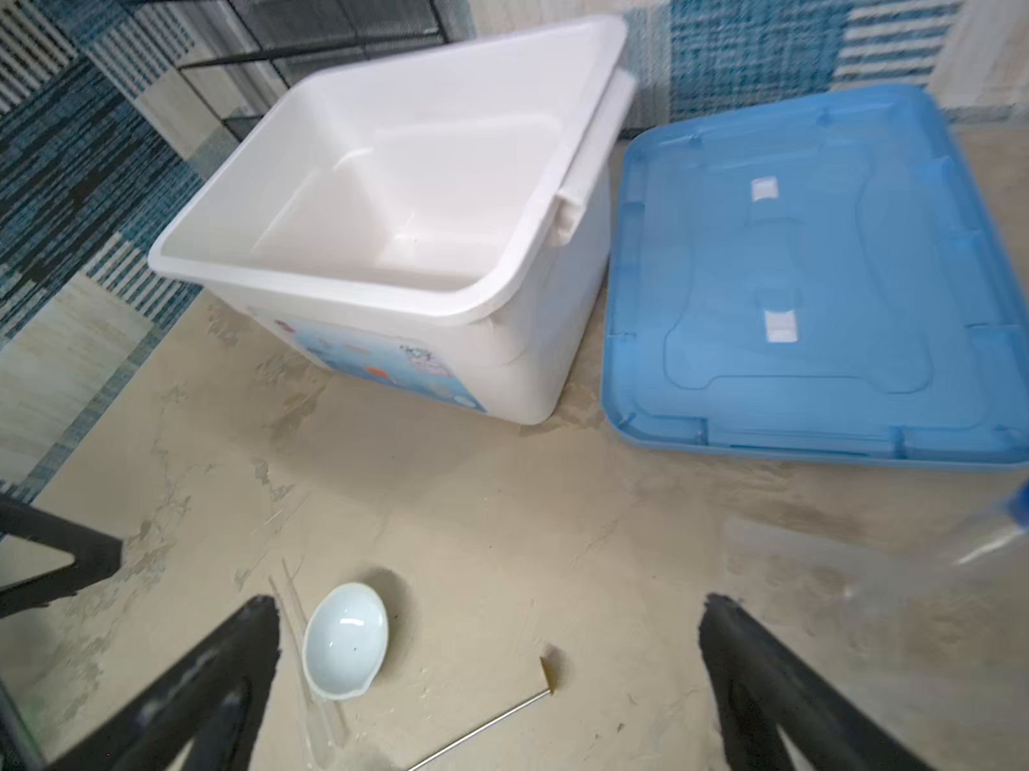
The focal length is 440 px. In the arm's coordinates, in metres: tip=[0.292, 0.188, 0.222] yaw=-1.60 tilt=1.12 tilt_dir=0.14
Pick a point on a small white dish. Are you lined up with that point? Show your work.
Small white dish: at (349, 624)
Spot straight below the gripper: (603, 680)
Error right in the image: about -0.174 m
Error up in the image: about 0.035 m
Image right, in the arm's axes = (cos(yaw), sin(yaw)) = (cos(-1.60), sin(-1.60)) = (-0.029, -1.000)
Image up, in the arm's axes = (-sin(yaw), cos(yaw)) = (1.000, -0.029)
Move = error right * image right + error up * image up = -0.174 * (-0.029, -1.000) + 0.035 * (1.000, -0.029) = (0.040, 0.173) m
Target = tip + move = (0.292, 0.188) + (0.040, 0.173) = (0.332, 0.361) m
Distance to move = sqrt(0.040^2 + 0.173^2) = 0.178 m
Lined up (within 0.02 m)? 0.178 >= 0.02, so no
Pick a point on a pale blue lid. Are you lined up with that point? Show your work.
Pale blue lid: at (820, 325)
Spot straight below the gripper: (603, 680)
Error right in the image: about 0.182 m
Error up in the image: about 0.192 m
Image right, in the arm's axes = (cos(yaw), sin(yaw)) = (cos(-1.60), sin(-1.60)) = (-0.029, -1.000)
Image up, in the arm's axes = (-sin(yaw), cos(yaw)) = (1.000, -0.029)
Move = error right * image right + error up * image up = 0.182 * (-0.029, -1.000) + 0.192 * (1.000, -0.029) = (0.187, -0.188) m
Target = tip + move = (0.292, 0.188) + (0.187, -0.188) = (0.479, 0.000) m
Distance to move = sqrt(0.187^2 + (-0.188)^2) = 0.265 m
Lined up (within 0.02 m)? 0.265 >= 0.02, so no
